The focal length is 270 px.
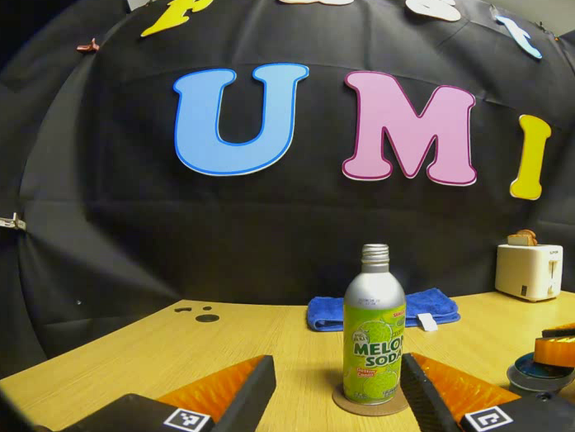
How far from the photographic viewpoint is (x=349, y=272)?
1.922ft

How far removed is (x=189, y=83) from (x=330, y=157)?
430mm

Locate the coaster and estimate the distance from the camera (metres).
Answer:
[373, 410], 0.192 metres

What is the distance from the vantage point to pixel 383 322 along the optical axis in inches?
8.08

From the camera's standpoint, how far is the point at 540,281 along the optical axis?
404 millimetres

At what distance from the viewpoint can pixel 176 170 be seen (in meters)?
0.59

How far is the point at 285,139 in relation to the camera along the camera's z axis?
22.06 inches

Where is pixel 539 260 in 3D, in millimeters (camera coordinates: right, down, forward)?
(602, 110, 414)

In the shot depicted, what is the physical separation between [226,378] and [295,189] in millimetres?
496

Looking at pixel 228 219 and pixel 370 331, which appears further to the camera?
pixel 228 219

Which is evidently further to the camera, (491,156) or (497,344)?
(491,156)

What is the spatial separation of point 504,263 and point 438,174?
347 millimetres

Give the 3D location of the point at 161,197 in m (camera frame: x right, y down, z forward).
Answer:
(-0.312, -0.055, 0.598)

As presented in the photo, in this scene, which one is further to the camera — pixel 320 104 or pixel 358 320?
pixel 320 104

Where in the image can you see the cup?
(539, 373)

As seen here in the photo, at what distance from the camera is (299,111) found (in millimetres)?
562

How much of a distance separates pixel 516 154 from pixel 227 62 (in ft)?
2.77

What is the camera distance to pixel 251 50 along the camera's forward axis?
560 mm

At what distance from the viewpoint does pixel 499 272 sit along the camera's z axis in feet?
1.79
